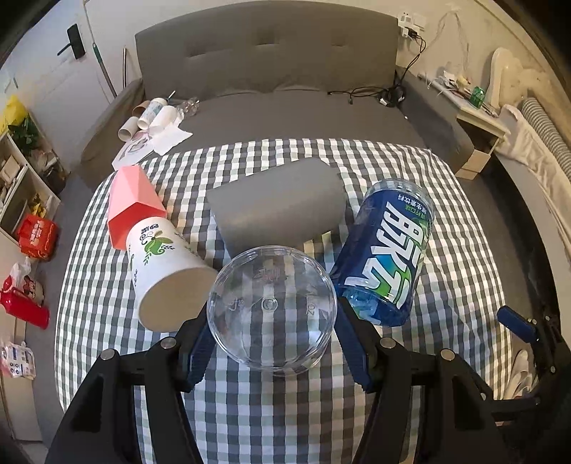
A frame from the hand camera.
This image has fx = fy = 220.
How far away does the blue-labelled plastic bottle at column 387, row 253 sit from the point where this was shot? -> 129 mm.
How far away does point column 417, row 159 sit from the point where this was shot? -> 256 mm.
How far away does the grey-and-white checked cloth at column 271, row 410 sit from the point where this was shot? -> 138 mm.
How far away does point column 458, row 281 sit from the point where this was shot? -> 179 mm.
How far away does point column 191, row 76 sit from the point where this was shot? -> 693 mm.
